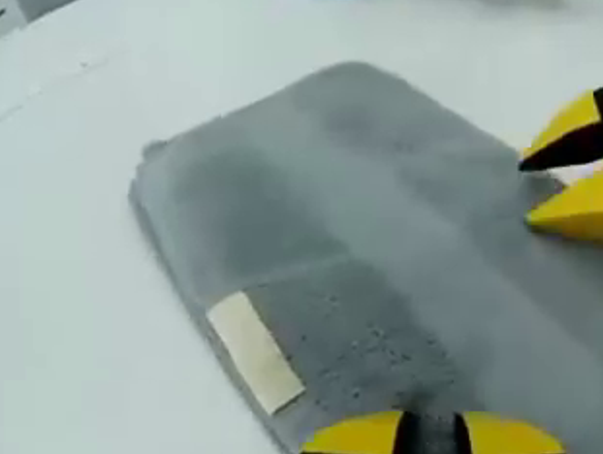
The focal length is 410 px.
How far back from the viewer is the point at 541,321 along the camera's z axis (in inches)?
4.96

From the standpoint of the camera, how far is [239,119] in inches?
9.41

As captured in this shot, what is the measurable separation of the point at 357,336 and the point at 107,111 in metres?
0.280

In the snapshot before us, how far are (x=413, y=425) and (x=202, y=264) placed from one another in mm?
103

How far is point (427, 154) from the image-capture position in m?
0.197

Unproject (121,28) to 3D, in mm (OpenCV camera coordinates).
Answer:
(-267, -263, 482)

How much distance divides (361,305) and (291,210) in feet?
0.188

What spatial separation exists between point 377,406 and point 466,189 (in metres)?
0.109

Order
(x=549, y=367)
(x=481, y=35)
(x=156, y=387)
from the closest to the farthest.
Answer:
1. (x=549, y=367)
2. (x=156, y=387)
3. (x=481, y=35)

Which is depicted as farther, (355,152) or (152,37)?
(152,37)

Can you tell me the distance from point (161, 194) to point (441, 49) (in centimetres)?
26.3

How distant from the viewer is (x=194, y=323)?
0.532 feet

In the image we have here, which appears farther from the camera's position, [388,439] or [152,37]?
[152,37]

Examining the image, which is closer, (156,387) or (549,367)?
(549,367)

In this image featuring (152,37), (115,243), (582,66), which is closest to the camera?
(115,243)

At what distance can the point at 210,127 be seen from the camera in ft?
0.779

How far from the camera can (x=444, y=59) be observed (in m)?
0.308

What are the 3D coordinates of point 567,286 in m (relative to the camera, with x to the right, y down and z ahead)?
(0.101, 0.023, 0.134)

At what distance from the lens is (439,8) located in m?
0.411

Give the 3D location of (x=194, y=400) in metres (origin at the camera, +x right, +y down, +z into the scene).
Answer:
(-0.043, 0.062, 0.140)

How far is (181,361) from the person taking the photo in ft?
0.496

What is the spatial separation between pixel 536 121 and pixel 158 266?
245 mm

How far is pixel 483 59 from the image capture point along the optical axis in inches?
12.11
